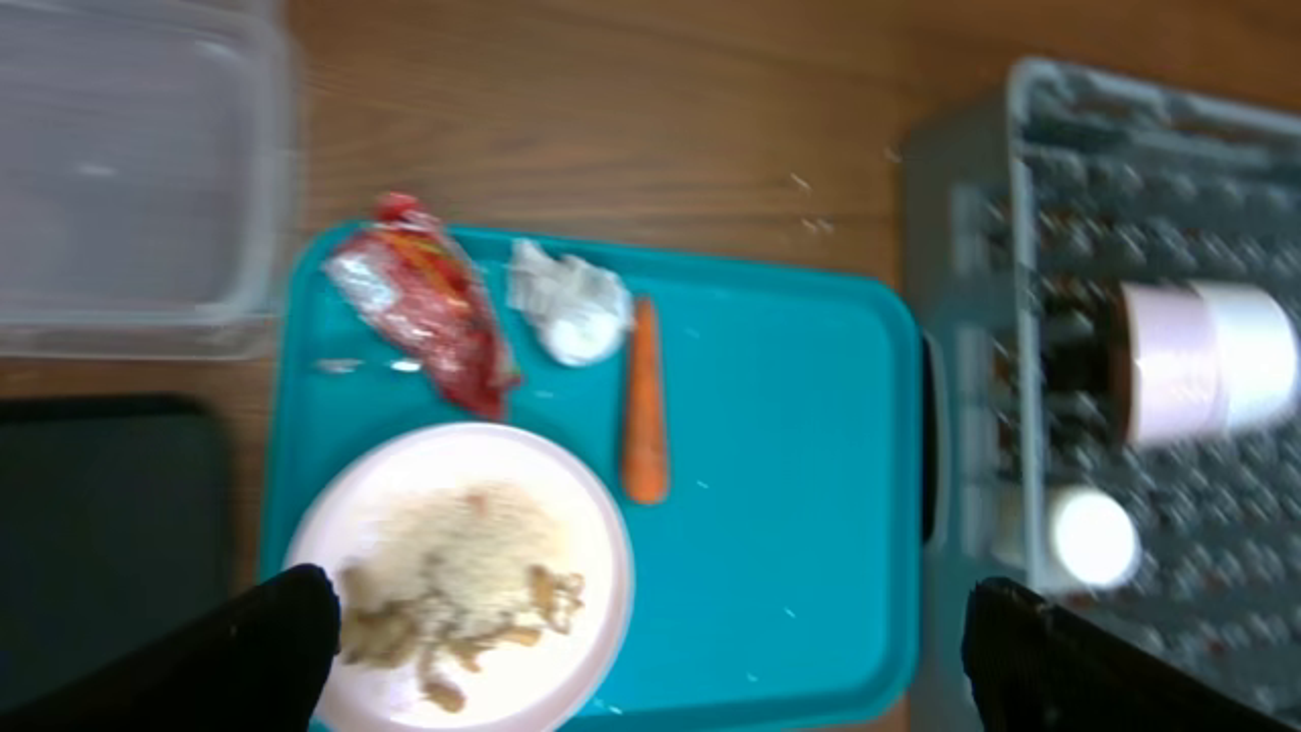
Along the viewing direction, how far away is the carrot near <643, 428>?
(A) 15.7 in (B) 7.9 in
(A)
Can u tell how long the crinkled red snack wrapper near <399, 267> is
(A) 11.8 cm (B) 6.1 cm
(A)
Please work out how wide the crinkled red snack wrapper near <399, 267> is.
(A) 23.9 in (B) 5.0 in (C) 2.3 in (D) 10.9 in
(C)
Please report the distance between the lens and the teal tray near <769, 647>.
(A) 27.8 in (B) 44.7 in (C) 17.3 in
(C)
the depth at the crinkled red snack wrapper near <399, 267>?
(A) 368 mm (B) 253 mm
(A)
